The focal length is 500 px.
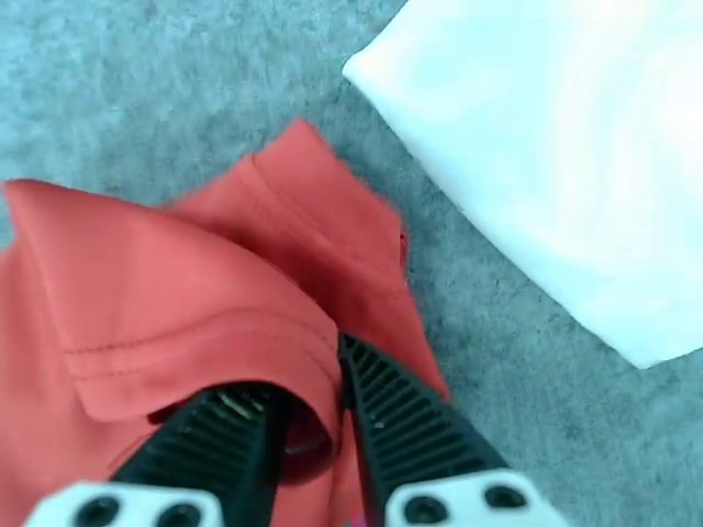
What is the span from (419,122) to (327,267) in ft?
0.199

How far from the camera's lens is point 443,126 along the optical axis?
6.58 inches

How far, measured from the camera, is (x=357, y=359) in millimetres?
119

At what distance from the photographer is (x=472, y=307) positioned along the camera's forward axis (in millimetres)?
185

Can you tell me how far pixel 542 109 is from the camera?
16.6 centimetres

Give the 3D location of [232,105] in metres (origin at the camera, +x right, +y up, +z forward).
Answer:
(-0.037, 0.052, 0.173)

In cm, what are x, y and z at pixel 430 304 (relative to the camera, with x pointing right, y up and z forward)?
(3.3, -1.7, 18.4)

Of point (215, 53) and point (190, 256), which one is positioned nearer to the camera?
point (190, 256)

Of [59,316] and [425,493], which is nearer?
[425,493]

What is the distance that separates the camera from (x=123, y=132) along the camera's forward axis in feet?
0.560

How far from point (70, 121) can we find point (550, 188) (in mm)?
162

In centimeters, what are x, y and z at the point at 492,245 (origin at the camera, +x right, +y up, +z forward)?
(5.6, 0.5, 18.4)

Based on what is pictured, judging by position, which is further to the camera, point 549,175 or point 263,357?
point 549,175

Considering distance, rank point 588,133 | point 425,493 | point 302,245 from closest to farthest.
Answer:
1. point 425,493
2. point 302,245
3. point 588,133

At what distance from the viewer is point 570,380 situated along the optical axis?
0.191 meters

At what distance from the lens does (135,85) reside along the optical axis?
17.0 cm

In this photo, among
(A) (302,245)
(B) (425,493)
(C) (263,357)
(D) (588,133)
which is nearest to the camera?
(B) (425,493)

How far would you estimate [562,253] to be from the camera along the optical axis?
0.166m

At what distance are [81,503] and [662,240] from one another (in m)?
0.174

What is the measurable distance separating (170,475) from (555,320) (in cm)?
15.3

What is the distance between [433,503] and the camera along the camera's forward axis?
0.239ft

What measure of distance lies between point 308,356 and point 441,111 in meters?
0.098
